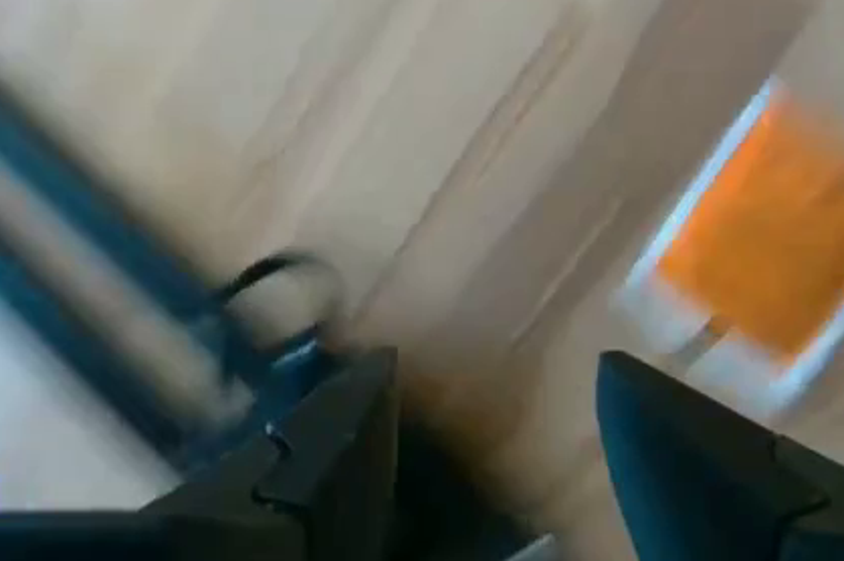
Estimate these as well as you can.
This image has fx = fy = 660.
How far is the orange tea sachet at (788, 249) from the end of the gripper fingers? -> 0.147 m from the fingertips.
